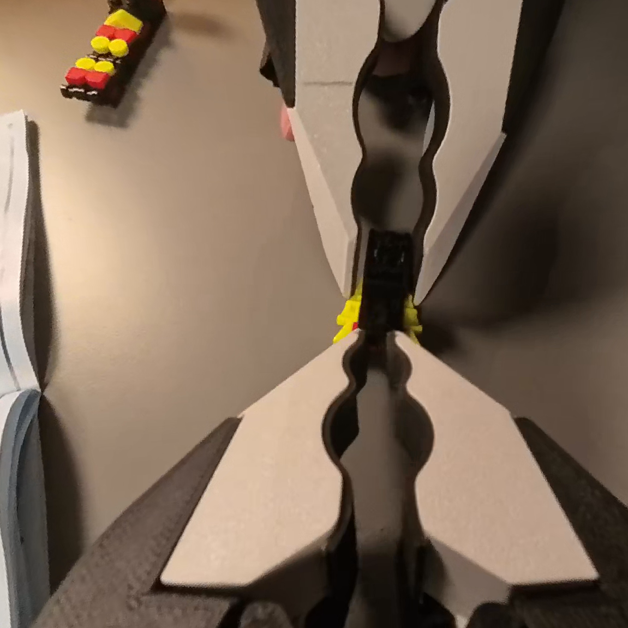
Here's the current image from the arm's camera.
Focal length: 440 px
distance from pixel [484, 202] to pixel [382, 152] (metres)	0.052
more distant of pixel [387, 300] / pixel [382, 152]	pixel [382, 152]
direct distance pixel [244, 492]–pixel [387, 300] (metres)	0.094
